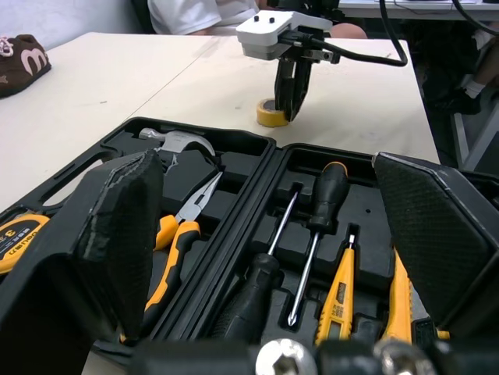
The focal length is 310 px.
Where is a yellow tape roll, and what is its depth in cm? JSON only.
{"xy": [269, 117], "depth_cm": 38.3}
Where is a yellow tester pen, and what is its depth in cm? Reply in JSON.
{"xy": [337, 316], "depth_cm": 18.8}
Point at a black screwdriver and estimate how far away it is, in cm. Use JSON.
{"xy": [242, 320], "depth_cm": 18.0}
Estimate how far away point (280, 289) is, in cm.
20.1
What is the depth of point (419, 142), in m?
0.35
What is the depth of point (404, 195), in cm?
8.1
